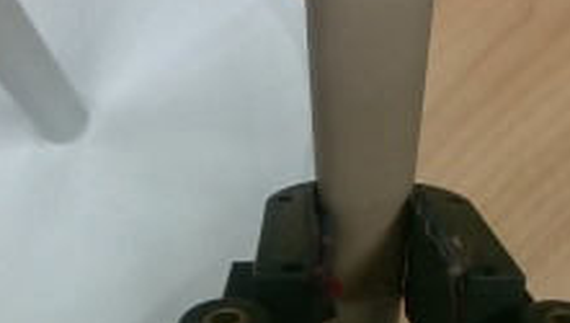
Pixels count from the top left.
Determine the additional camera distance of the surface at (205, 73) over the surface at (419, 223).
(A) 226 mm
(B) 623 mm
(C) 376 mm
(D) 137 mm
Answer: D
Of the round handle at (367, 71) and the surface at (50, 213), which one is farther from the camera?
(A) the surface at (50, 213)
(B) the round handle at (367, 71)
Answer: A
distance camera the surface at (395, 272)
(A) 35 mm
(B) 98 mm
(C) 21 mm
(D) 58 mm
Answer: B
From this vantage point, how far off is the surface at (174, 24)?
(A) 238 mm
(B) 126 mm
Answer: A
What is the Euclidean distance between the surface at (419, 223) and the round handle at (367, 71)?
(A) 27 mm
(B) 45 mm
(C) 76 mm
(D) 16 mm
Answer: A
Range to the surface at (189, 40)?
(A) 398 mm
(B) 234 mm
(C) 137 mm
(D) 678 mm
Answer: B
